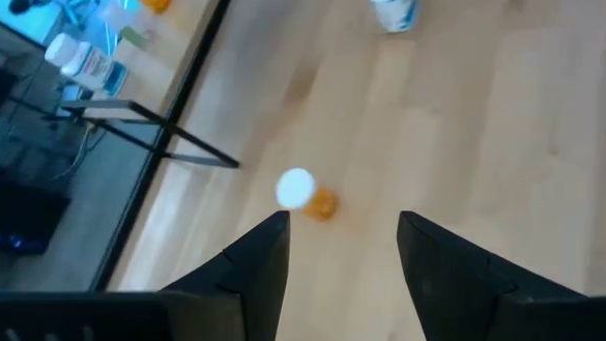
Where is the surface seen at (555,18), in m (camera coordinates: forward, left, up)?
(0.344, -0.268, 0.161)

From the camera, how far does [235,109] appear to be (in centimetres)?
57.0

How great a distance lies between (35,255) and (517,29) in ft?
10.681

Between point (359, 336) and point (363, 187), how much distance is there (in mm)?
158

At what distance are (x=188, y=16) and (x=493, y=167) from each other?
0.424 metres

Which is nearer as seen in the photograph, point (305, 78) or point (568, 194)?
point (568, 194)

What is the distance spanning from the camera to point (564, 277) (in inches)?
10.32

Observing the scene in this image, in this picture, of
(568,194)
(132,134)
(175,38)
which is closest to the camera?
(568,194)

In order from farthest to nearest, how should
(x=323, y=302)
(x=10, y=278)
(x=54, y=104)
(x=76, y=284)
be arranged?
1. (x=54, y=104)
2. (x=10, y=278)
3. (x=76, y=284)
4. (x=323, y=302)

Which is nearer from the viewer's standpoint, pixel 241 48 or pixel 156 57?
pixel 156 57

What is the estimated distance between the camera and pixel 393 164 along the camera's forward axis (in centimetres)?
38.0

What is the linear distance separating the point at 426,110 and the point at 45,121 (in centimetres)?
392.9

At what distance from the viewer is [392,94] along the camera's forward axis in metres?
0.416

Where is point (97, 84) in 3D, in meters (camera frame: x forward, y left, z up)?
(0.456, 0.275, 0.116)

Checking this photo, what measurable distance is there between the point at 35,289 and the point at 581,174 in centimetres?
313.6

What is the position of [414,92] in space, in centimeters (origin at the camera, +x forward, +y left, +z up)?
(40.0, -13.5, 9.4)

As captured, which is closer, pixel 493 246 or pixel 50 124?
pixel 493 246

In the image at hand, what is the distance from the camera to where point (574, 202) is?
0.277 meters

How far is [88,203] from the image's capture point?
2.473 metres

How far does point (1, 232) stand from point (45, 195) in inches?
13.65

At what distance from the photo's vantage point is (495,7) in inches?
15.18

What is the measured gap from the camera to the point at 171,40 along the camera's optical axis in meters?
0.457

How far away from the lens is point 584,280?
0.255 metres
